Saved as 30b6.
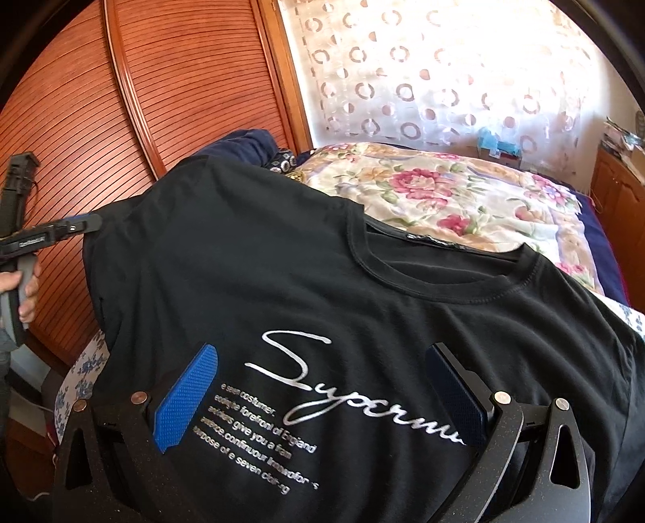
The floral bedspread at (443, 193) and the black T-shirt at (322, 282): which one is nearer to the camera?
the black T-shirt
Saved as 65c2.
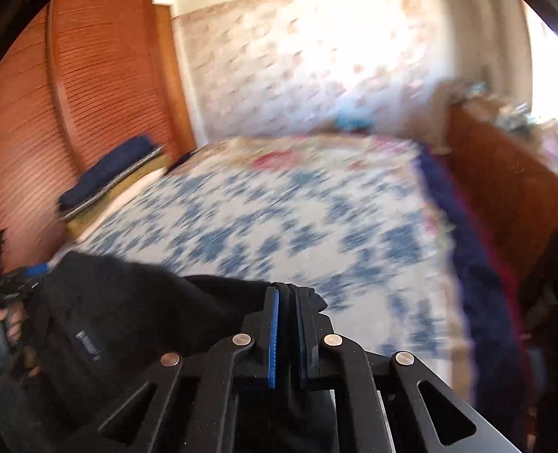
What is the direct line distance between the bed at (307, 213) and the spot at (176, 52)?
2288mm
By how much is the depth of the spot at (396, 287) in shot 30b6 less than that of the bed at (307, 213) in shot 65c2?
128mm
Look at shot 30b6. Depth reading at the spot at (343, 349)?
177mm
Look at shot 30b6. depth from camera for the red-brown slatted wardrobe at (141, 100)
473mm
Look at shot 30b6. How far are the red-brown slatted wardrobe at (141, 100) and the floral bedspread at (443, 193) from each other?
1038mm
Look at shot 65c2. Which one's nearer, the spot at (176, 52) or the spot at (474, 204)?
the spot at (474, 204)
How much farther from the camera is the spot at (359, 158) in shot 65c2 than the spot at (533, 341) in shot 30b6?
929mm
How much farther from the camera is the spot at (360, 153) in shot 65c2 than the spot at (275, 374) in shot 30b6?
950mm
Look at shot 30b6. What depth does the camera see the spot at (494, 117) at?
1107mm
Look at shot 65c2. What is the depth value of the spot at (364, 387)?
50mm
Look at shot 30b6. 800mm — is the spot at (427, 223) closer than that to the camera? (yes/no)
yes
